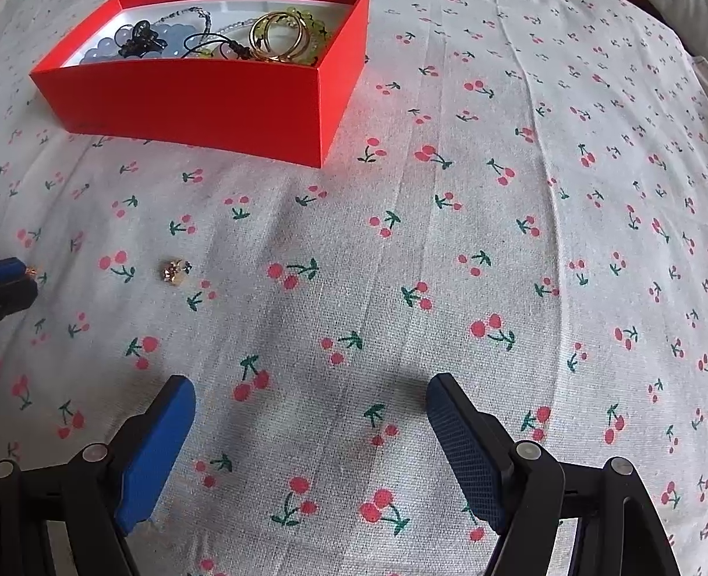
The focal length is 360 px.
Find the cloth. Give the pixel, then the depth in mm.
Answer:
(425, 235), 143 mm

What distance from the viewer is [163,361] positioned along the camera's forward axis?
0.386 ft

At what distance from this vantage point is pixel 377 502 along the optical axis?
4.00 inches

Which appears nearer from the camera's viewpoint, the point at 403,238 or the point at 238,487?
the point at 238,487

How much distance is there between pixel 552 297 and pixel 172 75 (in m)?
0.18

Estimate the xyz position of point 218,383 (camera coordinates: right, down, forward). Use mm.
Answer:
(-47, 34, 117)

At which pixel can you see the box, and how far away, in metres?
(204, 107), 0.132 metres

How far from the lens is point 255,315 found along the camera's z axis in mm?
127

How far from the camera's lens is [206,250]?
13.6 cm

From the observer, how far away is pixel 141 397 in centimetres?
11.0

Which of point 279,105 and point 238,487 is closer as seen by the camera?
point 238,487

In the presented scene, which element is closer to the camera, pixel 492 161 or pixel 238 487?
pixel 238 487

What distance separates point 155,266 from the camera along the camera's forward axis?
132 millimetres

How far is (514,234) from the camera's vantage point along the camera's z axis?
14.7 cm

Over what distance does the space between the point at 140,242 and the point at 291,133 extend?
0.265 ft

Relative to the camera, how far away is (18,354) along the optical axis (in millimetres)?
108

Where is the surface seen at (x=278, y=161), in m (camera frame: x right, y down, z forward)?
(-0.034, -0.059, 0.157)

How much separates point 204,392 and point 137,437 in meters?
0.04

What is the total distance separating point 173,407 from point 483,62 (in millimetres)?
254
